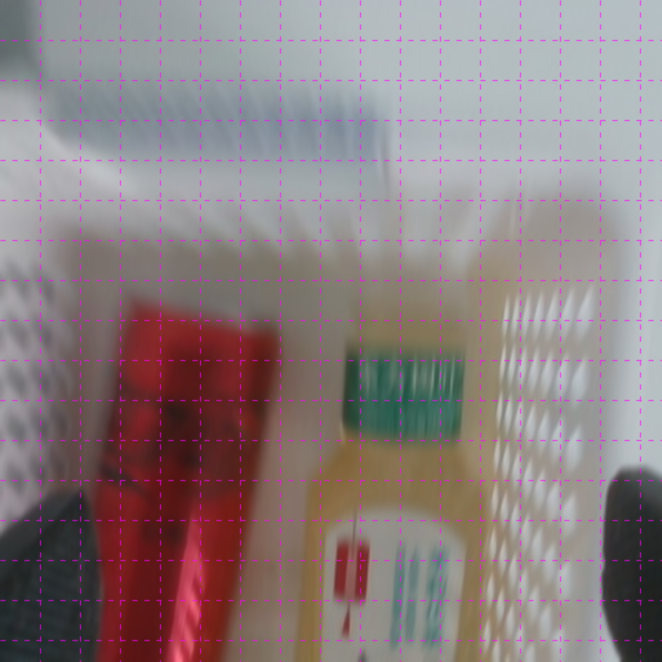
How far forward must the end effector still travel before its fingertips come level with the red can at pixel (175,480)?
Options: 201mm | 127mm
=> 127mm
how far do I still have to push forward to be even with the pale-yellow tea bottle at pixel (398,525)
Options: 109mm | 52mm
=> 109mm
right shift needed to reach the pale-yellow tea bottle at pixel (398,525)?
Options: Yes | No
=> Yes
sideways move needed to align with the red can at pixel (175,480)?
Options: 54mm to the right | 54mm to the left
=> 54mm to the left
